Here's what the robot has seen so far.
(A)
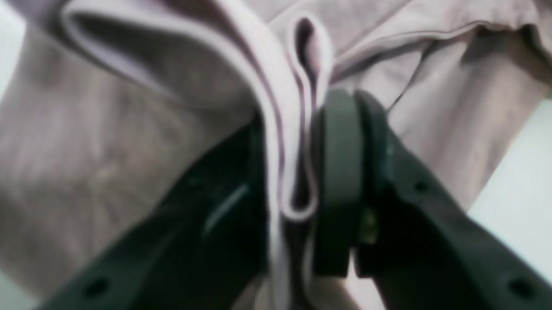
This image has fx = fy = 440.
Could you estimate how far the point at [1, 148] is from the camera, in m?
About 0.199 m.
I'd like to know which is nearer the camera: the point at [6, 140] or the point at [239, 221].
The point at [239, 221].
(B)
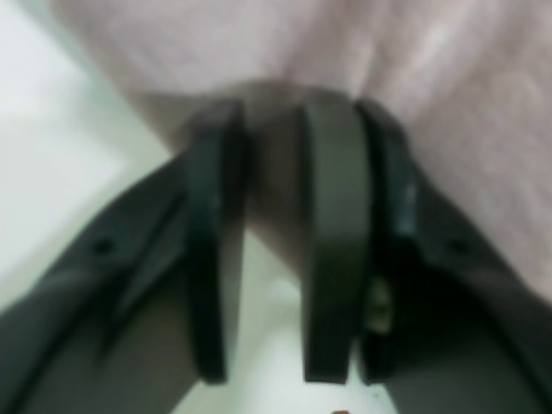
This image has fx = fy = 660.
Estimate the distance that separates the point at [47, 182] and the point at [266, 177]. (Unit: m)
About 0.041 m.
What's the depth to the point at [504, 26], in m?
About 0.117 m.
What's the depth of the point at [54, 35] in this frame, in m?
About 0.109 m.
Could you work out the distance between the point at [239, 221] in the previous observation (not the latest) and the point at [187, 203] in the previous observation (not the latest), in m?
About 0.012 m.
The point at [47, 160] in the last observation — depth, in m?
About 0.119 m.
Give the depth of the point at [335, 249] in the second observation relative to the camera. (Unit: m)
About 0.087 m.
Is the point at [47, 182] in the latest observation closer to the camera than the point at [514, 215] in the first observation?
Yep.
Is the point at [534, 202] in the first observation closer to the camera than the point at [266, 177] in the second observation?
Nope.
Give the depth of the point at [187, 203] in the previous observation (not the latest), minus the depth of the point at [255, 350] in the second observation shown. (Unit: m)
-0.050 m.
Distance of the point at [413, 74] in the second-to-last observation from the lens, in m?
About 0.219 m.
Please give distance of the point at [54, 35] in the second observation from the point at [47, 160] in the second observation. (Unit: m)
About 0.023 m.
